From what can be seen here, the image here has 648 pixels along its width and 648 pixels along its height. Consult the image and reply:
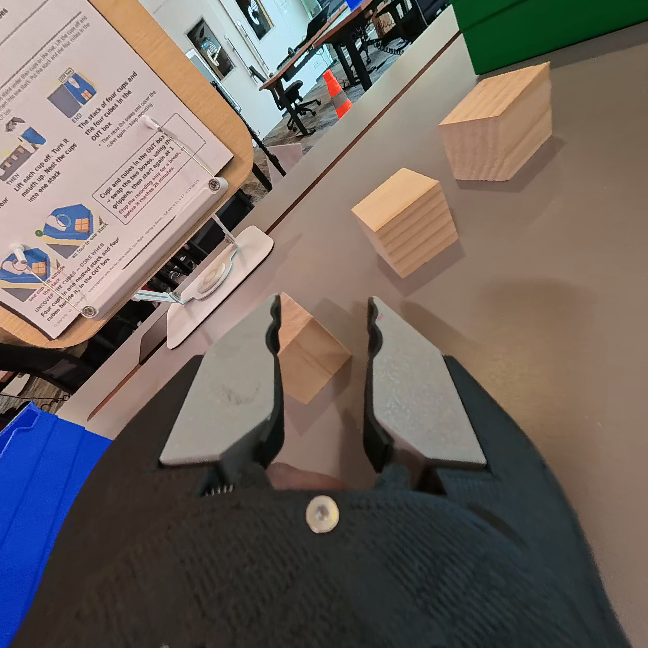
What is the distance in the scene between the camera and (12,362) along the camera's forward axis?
4.672ft

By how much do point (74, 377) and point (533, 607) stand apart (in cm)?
225.8

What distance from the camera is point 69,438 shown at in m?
0.265

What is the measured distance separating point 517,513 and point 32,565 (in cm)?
29.3

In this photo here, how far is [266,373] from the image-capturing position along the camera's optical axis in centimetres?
8.6

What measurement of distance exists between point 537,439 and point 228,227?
76.31 inches

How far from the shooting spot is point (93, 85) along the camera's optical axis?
0.891ft

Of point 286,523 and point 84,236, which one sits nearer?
point 286,523

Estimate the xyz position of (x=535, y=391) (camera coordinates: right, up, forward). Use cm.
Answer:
(9.9, -3.2, 12.9)

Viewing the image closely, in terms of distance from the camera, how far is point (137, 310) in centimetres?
174.7

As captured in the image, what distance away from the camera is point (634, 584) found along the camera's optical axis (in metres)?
0.087

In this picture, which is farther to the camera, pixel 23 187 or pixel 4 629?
pixel 23 187

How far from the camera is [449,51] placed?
434 mm

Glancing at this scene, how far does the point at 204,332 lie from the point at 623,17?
1.679 ft

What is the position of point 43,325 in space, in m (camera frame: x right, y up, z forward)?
(-0.303, -0.002, 0.298)

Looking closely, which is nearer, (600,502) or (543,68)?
(600,502)

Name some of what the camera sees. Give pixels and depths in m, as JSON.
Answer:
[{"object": "grey table", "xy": [529, 314], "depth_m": 0.149}, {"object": "white stand", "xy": [225, 275], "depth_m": 0.431}, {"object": "blue bin", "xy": [40, 491], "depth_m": 0.216}, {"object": "instruction board", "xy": [86, 155], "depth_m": 0.280}]

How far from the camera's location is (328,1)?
4036 mm
